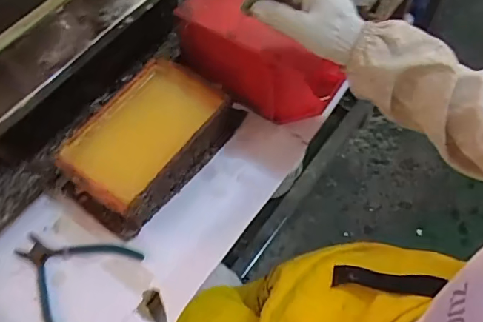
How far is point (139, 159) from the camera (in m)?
0.56
